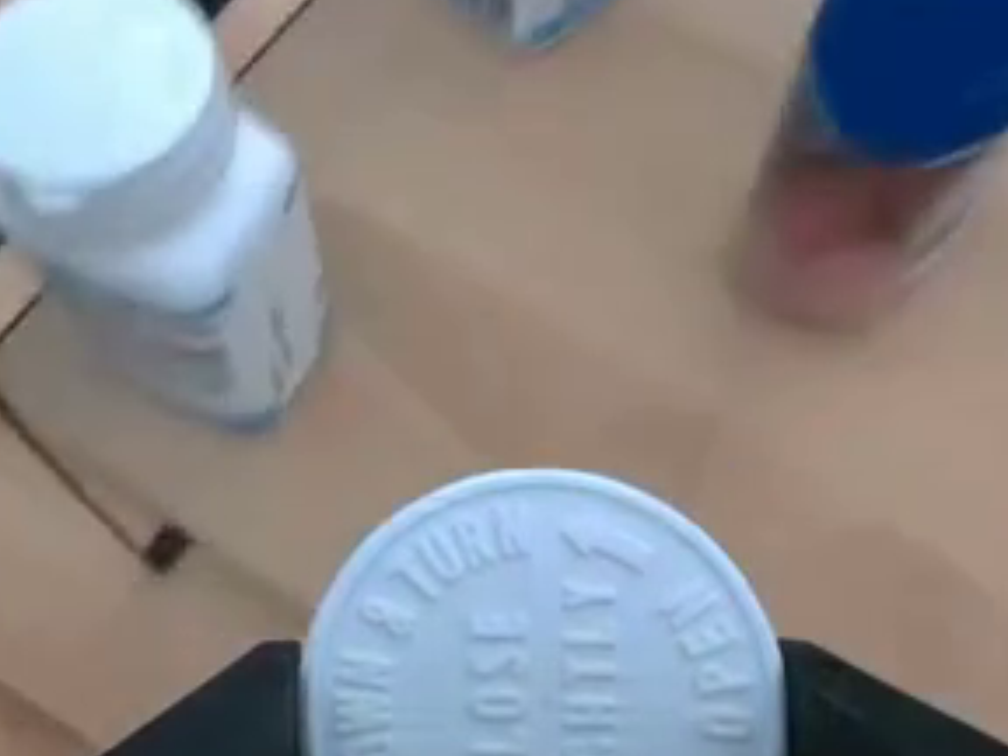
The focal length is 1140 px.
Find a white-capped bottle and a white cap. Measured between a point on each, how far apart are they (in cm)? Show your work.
White-capped bottle: pixel (141, 190), depth ≈ 16.7 cm
White cap: pixel (544, 729), depth ≈ 9.9 cm
Difference in the image plane ≈ 8.4 cm
Depth difference = 16.7 − 9.9 = 6.8 cm
Distance = √(difference in the image plane² + depth difference²) = √(8.4² + 6.8²) = 10.8 cm
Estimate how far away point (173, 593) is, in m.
0.38
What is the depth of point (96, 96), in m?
0.17
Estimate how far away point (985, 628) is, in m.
0.22
